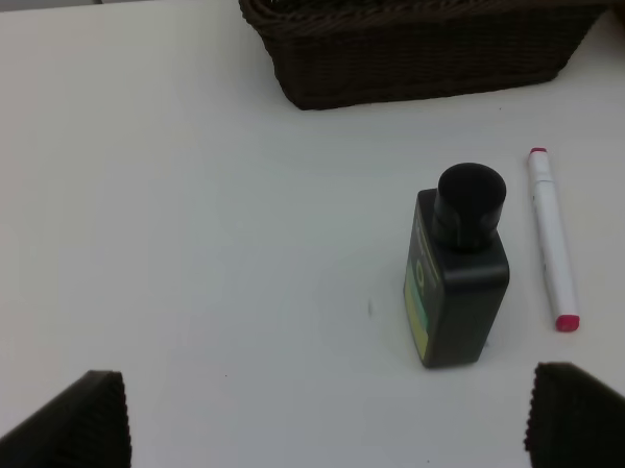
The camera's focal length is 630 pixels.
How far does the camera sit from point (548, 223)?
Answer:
approx. 18.1 in
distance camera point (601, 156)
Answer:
approx. 20.0 in
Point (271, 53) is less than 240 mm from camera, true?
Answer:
no
